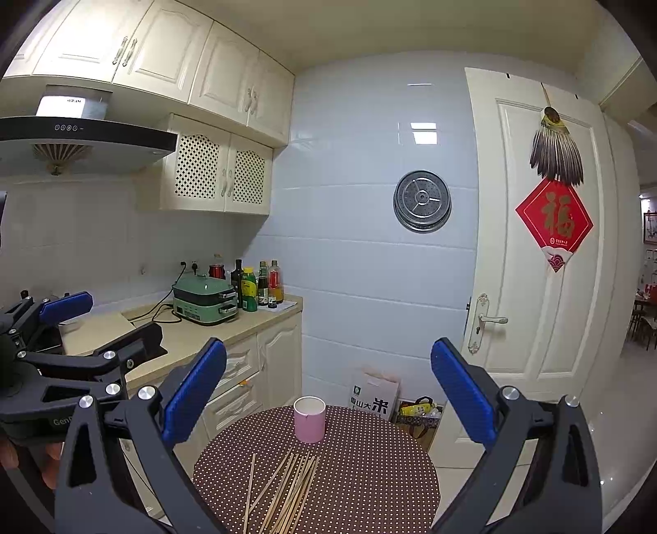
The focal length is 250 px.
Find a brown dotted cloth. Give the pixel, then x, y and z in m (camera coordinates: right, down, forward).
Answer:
(370, 473), at (0.095, 0.467, 0.433)

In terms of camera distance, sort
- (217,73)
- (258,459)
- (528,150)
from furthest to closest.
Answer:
(217,73) > (528,150) > (258,459)

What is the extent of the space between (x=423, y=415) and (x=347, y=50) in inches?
81.49

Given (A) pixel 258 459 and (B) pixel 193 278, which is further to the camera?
(B) pixel 193 278

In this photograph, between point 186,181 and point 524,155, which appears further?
point 186,181

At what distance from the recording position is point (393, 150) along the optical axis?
44.43 inches

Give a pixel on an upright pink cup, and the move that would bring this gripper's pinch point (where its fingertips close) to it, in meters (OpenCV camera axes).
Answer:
(309, 419), offset (-0.046, 0.319, 0.390)

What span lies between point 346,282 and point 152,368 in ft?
3.284

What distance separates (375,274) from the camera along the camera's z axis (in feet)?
4.121

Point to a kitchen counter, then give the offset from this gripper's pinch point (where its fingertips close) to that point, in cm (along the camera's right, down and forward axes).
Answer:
(197,333), offset (-55.8, 24.0, 82.3)

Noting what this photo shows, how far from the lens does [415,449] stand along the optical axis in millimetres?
494

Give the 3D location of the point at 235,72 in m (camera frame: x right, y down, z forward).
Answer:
(-0.452, -0.953, 0.901)

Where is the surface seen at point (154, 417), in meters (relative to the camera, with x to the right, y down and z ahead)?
(-0.061, 0.052, 0.061)

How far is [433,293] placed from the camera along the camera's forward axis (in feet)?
3.726

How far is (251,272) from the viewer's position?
4.194 feet

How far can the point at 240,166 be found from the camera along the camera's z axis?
1.222 m

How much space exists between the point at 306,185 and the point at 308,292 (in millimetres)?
604

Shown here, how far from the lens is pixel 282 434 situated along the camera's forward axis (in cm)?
55.8

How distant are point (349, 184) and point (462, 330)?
93.5 cm

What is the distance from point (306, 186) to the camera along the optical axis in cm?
136.3
